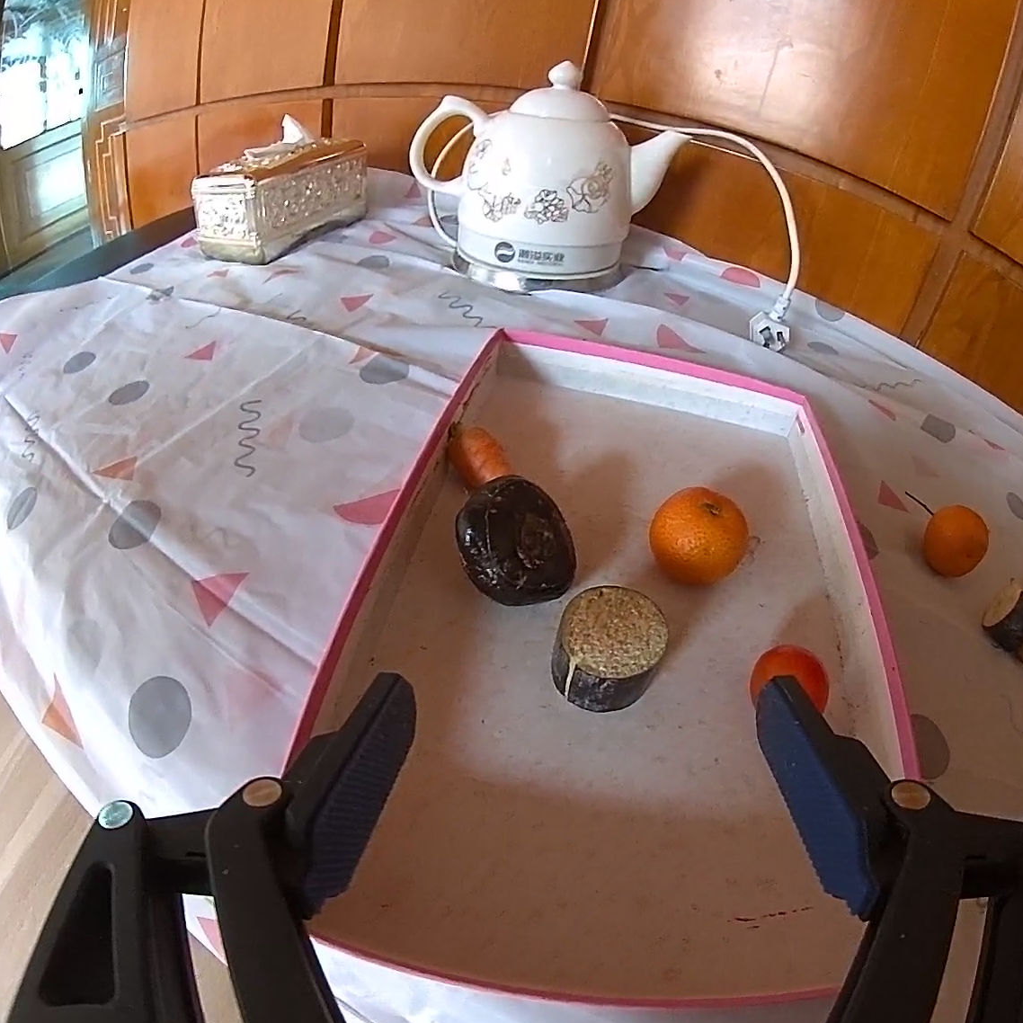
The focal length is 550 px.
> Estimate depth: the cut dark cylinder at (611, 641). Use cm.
The cut dark cylinder at (611, 641) sits about 16.8 centimeters away.
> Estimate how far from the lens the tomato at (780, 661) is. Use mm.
Depth: 178 millimeters.
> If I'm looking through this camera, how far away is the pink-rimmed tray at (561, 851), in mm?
Maybe 143 millimeters.
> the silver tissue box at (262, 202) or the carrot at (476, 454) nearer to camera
The carrot sits closer.
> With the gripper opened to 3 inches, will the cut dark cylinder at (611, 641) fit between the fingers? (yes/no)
Yes
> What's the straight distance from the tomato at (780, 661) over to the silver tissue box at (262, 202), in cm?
Around 54.4 centimeters, point to point.
